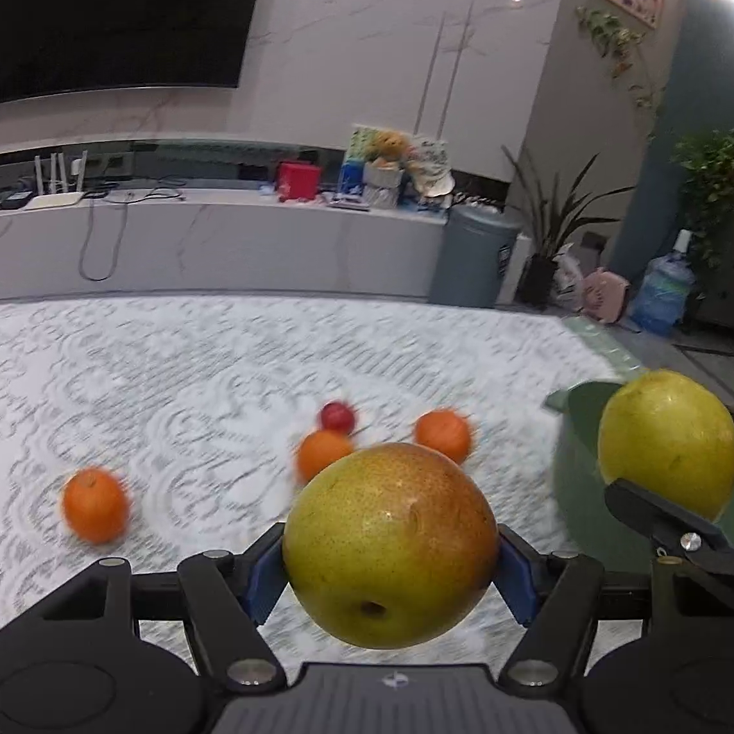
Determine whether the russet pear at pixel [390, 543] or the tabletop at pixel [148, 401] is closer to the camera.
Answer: The closer one is the russet pear.
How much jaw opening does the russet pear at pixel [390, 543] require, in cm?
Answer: Probably around 5.6 cm.
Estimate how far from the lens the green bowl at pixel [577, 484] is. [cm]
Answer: 29.0 cm.
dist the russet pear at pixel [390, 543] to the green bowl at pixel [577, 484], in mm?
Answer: Roughly 218 mm.
